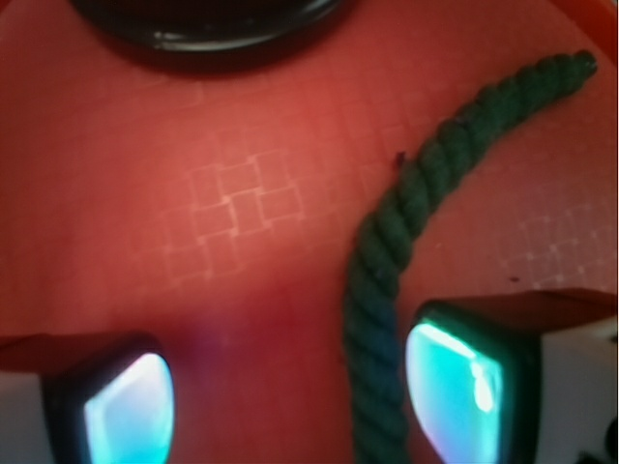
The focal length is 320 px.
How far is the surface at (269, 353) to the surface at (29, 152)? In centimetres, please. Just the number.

8.2

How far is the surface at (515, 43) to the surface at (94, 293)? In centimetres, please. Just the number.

13.8

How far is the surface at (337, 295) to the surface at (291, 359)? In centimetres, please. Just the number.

1.9

